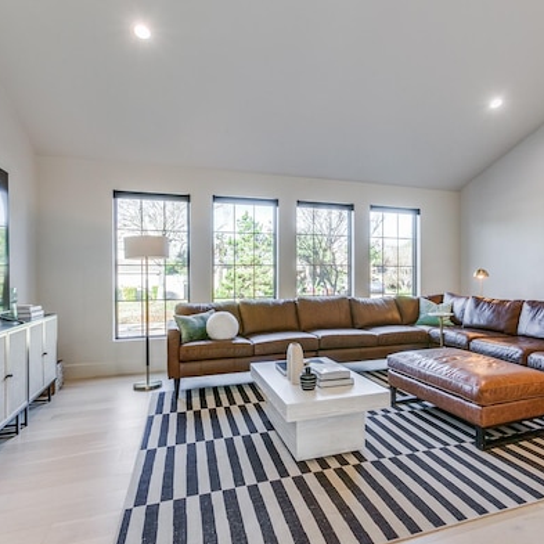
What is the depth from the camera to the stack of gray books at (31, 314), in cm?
311.9
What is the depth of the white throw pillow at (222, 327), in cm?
382.8
